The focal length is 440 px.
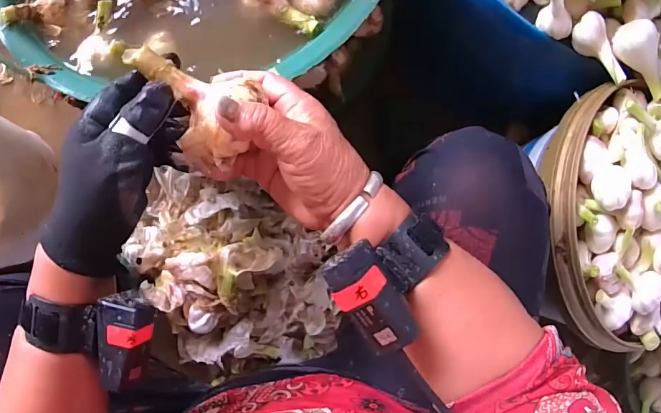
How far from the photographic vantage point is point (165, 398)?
390 mm

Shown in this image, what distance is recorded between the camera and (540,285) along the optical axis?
32.9 centimetres

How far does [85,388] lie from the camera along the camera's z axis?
0.845ft

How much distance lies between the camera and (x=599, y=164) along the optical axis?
39.8cm

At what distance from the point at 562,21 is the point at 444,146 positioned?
0.816 ft

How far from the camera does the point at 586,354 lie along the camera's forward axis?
731 mm

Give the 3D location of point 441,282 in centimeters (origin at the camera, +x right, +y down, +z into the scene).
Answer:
(7.3, 5.0, 27.6)

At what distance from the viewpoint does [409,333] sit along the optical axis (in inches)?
9.93

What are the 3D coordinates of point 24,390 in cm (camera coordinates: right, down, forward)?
(-19.2, 13.4, 22.5)

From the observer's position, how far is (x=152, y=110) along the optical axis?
0.254 m

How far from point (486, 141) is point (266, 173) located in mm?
178

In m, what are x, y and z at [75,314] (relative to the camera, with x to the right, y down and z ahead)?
(-0.162, 0.077, 0.250)

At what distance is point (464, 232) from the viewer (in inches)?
12.42

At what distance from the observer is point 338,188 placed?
0.906ft
